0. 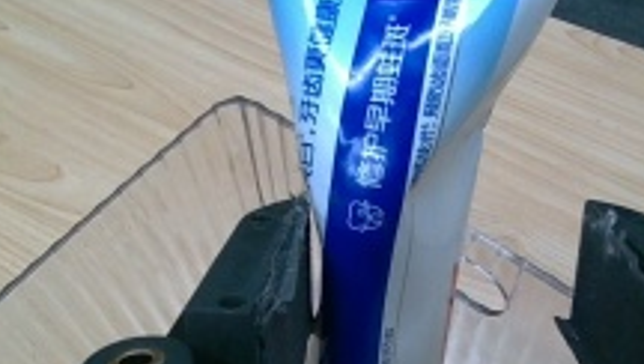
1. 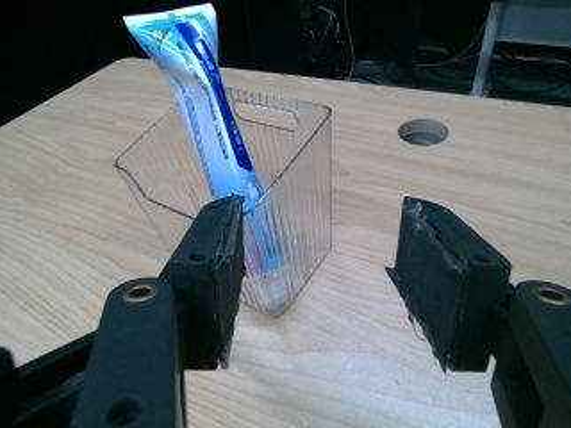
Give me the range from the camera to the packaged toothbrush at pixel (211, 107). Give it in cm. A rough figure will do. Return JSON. {"value_cm": 23}
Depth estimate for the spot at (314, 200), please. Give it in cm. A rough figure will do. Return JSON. {"value_cm": 24}
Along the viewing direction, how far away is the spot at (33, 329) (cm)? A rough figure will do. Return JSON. {"value_cm": 29}
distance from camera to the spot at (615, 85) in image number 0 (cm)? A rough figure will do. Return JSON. {"value_cm": 33}
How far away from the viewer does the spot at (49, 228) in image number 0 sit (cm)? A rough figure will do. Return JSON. {"value_cm": 29}
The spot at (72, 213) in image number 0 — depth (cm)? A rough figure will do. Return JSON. {"value_cm": 30}
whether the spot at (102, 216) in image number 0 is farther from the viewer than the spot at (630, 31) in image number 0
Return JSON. {"value": false}
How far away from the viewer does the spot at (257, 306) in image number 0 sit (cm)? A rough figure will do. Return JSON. {"value_cm": 7}
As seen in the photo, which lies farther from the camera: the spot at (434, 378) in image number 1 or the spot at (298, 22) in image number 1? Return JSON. {"value": "spot at (298, 22) in image number 1"}
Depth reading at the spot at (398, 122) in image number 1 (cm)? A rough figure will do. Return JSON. {"value_cm": 41}
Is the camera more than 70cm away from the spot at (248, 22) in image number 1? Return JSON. {"value": true}
